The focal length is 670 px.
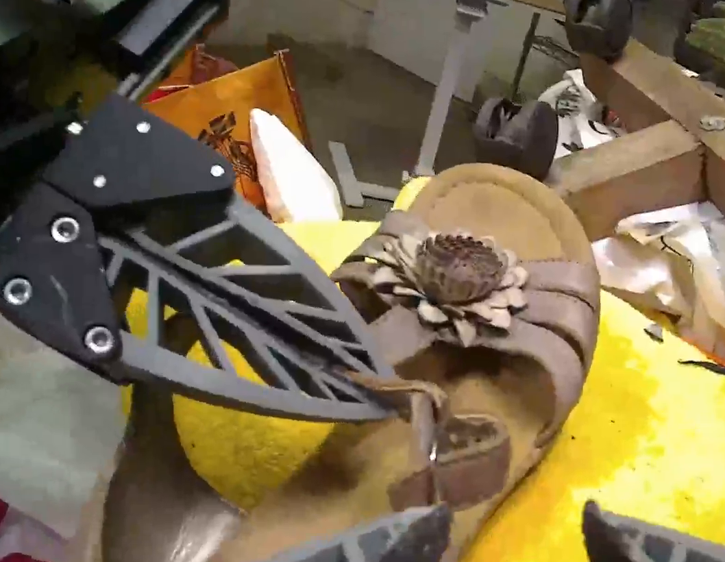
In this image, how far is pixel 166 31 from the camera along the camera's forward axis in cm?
17.3

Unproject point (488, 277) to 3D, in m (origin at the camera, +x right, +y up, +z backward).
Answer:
(0.040, 0.002, -0.217)

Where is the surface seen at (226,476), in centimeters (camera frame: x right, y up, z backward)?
(-4.7, -6.5, -23.0)

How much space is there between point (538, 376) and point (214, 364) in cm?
10.5

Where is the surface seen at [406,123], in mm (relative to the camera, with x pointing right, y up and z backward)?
(166, 661, -2795)

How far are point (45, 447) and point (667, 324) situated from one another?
325 millimetres

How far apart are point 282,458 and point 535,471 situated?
0.291 ft

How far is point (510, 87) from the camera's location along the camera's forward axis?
9.089 feet

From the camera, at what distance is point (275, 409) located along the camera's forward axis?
15.0 centimetres

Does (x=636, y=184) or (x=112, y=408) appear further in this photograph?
(x=636, y=184)

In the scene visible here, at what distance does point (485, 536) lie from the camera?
21.0cm

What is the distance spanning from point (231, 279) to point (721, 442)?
0.749 feet

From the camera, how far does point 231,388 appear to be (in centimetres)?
14.8

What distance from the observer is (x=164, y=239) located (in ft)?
0.52

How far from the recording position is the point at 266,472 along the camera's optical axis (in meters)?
0.23

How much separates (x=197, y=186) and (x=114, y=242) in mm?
21

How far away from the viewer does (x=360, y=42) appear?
346.1 centimetres

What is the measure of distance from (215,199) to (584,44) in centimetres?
39.1

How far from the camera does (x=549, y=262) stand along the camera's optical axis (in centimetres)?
22.8

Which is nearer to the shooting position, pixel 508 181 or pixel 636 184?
pixel 508 181
